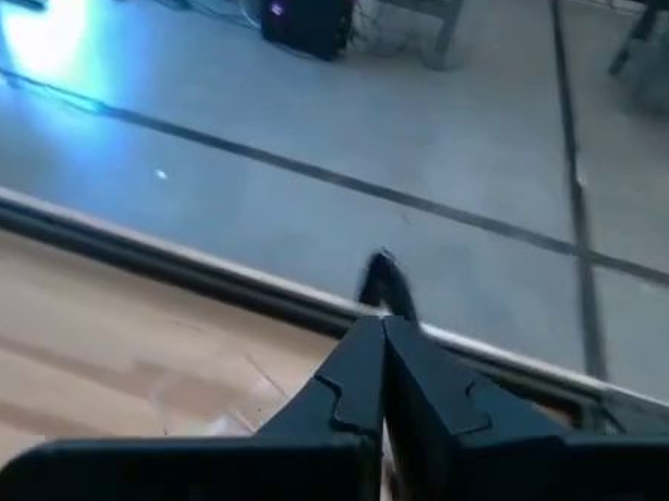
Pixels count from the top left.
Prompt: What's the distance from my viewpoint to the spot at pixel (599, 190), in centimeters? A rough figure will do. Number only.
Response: 225

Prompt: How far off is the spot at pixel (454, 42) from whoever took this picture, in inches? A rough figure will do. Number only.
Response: 126

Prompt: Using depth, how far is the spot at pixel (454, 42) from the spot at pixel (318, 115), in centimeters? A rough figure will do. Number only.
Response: 147

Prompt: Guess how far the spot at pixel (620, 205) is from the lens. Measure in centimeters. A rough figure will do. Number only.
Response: 218

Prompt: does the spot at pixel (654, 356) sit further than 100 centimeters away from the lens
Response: Yes.

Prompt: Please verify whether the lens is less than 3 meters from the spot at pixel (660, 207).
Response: Yes.

